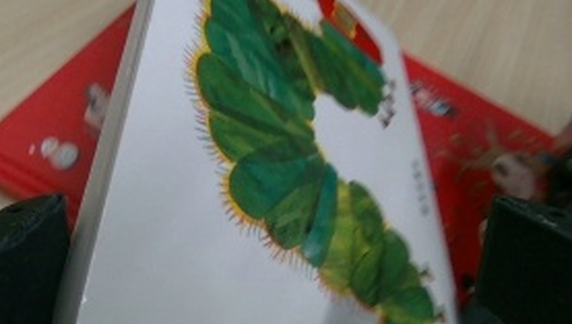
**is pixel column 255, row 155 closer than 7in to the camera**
yes

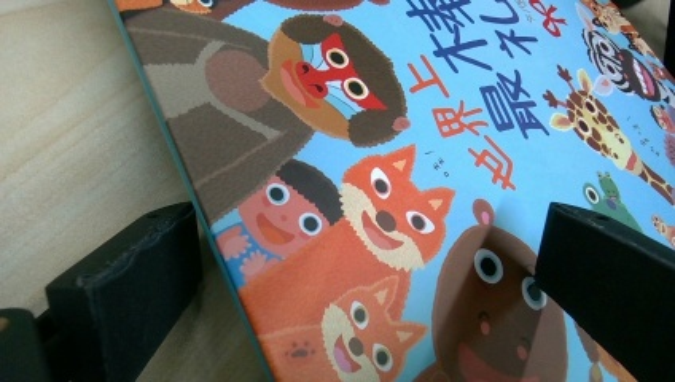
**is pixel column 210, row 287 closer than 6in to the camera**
yes

